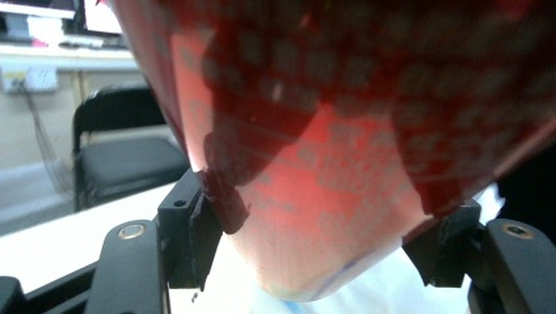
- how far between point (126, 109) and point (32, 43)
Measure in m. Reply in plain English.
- As the crow flies, point (126, 109) to point (32, 43) is 0.84 metres.
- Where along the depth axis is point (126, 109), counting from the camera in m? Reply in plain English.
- The camera sees point (126, 109) at a depth of 0.86 metres.
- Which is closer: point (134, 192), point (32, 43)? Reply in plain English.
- In this photo, of point (134, 192) and point (32, 43), the one closer to the camera is point (134, 192).
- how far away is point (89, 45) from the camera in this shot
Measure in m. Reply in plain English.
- Point (89, 45) has a depth from the camera of 1.44 metres.
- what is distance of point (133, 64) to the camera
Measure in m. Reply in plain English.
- The distance from the camera to point (133, 64) is 1.43 metres.
